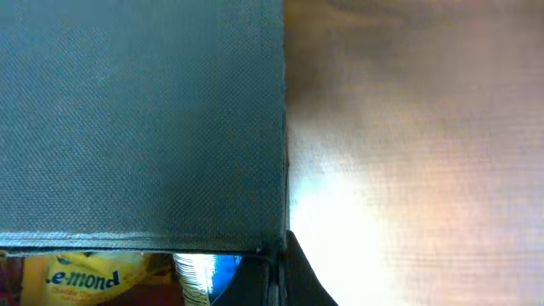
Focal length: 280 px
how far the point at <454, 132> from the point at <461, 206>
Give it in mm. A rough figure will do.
approx. 41 mm
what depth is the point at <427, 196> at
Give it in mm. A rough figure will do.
approx. 145 mm
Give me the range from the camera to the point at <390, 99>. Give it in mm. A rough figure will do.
approx. 135 mm
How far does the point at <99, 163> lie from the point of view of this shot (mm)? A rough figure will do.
approx. 80 mm
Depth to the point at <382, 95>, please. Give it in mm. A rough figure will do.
approx. 135 mm
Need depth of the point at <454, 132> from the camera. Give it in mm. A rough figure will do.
approx. 136 mm
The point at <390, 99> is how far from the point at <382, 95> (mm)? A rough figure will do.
approx. 4 mm
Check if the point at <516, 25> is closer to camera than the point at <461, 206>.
yes
